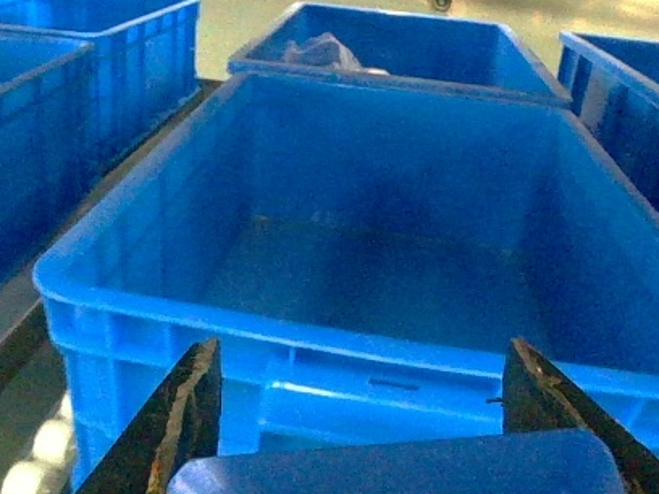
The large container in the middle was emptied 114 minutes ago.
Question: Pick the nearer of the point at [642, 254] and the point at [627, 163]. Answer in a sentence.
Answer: Comparing the point at [642, 254] and the point at [627, 163], the smaller distance from the camera belongs to the point at [642, 254].

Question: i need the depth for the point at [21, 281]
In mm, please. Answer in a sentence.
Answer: The point at [21, 281] sits 526 mm from the camera.

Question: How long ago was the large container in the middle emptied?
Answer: 114 minutes ago

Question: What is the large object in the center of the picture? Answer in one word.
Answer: Bin

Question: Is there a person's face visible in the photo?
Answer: No, there isn't.

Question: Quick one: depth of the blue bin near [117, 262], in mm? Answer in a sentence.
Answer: From the lens, the blue bin near [117, 262] is about 348 mm away.

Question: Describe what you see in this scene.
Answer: Several blue plastic containers are set out close together, with a large one in the middle that looks empty. Something pale and crumpled, like clear plastic, is in the one behind it. Dark gripper fingers and a blue part show at the bottom edge, and a row of pale rounded objects is at the lower left.

